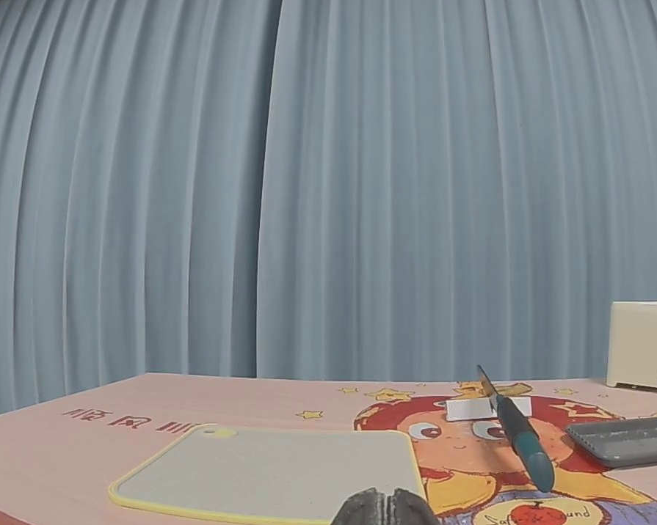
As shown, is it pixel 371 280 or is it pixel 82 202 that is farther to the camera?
pixel 82 202

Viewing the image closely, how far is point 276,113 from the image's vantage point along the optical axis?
4.311 feet

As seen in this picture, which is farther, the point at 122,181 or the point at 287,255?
the point at 122,181

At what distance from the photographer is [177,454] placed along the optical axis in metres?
0.349

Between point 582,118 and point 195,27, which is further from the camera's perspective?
point 195,27

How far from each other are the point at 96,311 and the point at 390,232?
1.161 metres

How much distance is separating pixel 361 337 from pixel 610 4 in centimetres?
173.9

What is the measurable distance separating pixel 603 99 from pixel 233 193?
1384mm

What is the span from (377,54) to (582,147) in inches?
31.94

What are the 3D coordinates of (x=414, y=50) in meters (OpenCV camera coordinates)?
(0.297, -0.785, 1.300)

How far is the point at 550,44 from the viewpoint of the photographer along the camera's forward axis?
4.034ft

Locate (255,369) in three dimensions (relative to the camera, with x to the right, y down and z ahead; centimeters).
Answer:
(-25.0, 35.6, 125.1)

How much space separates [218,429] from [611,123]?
155.9 cm

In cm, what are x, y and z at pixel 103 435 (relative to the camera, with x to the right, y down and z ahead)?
(-27.1, 19.7, 39.3)

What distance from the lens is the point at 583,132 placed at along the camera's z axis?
1.180 meters

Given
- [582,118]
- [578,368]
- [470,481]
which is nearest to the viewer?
[470,481]

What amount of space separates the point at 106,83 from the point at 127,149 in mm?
394

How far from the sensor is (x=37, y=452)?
0.321m

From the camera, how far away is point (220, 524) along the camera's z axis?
0.229 metres

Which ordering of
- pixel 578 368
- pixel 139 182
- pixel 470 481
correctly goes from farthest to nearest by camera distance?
pixel 139 182, pixel 578 368, pixel 470 481

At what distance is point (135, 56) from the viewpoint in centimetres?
147.9

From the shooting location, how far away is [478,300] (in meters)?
1.160

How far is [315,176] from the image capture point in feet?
4.258
